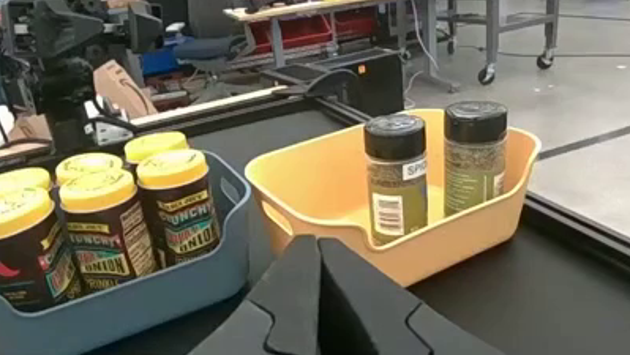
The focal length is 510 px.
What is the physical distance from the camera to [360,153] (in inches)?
18.59

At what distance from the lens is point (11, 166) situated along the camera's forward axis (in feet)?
2.176

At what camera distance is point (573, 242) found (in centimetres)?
39.4

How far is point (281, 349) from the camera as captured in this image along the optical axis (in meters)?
0.061

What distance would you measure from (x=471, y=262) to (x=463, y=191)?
0.173 ft

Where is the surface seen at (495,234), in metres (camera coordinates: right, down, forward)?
(0.131, 0.041, 0.389)

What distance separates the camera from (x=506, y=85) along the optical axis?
3486 millimetres

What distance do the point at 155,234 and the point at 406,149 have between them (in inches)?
7.29

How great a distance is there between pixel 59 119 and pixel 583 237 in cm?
62.2

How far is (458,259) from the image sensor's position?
1.249 feet

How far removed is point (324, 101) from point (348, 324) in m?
0.716

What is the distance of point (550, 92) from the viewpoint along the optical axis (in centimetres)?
325.1

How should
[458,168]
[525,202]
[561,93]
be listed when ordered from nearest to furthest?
[458,168] → [525,202] → [561,93]

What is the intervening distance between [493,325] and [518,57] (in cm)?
414.6

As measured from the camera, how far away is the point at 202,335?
0.344 m

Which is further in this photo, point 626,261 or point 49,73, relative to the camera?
point 49,73

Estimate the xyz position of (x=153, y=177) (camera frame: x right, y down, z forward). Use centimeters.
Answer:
(-10.8, 0.0, 33.6)

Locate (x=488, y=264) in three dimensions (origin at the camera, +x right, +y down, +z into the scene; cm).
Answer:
(12.6, 6.3, 38.7)

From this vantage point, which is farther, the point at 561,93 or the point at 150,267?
the point at 561,93

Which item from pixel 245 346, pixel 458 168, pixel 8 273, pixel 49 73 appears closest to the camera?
pixel 245 346

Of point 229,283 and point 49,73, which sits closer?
point 229,283

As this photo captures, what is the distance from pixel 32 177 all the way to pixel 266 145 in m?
0.345

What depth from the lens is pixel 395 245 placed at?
1.107 ft
